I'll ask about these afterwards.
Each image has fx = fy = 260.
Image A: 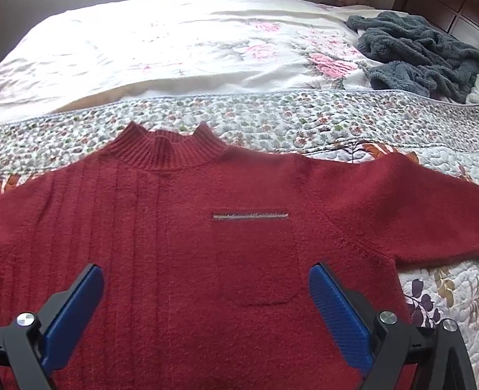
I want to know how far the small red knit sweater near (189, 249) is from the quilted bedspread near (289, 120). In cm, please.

28.2 centimeters

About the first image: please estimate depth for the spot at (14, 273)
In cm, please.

19.1 centimeters

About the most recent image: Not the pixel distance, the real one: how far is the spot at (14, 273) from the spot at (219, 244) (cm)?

23.8 centimeters

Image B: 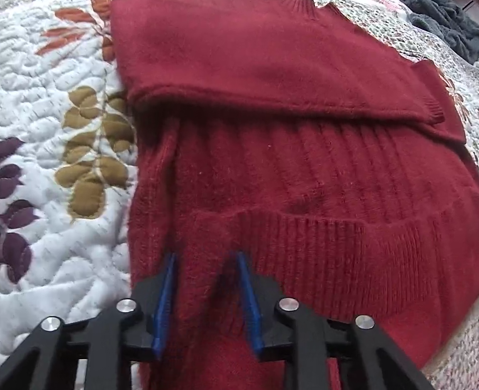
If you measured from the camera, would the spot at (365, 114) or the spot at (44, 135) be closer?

the spot at (44, 135)

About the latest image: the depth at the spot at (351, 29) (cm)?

31.1 centimeters

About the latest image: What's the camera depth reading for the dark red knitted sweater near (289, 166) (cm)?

16.1 centimeters

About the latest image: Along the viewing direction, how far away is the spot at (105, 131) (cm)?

13.7 centimeters

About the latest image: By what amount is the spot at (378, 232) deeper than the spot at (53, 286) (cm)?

7.5 centimeters

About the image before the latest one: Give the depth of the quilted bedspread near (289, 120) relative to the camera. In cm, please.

41.9 centimeters

